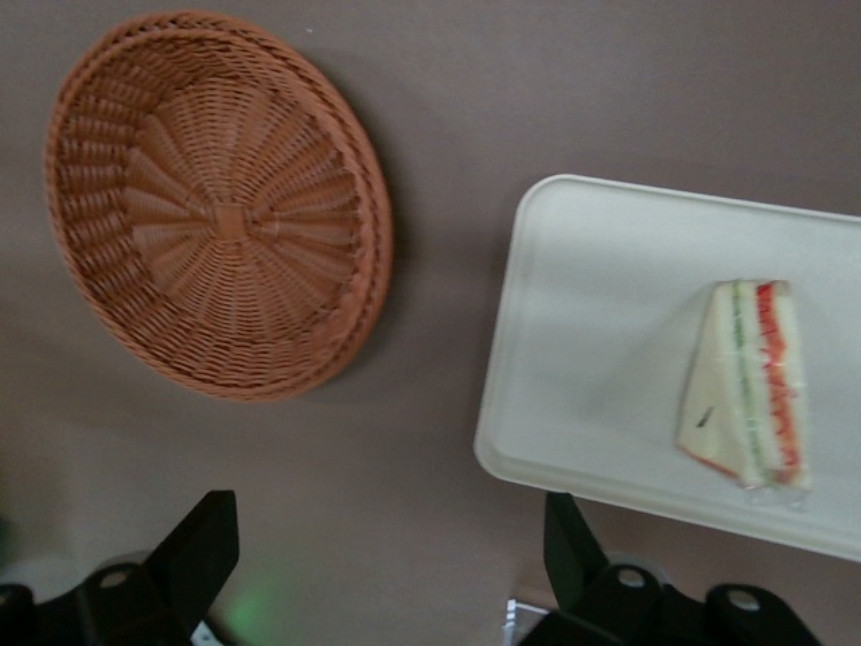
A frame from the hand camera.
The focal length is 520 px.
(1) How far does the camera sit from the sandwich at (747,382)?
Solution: Roughly 345 mm.
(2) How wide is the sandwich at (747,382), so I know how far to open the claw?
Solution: About 87 mm.
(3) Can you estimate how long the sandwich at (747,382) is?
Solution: About 145 mm.
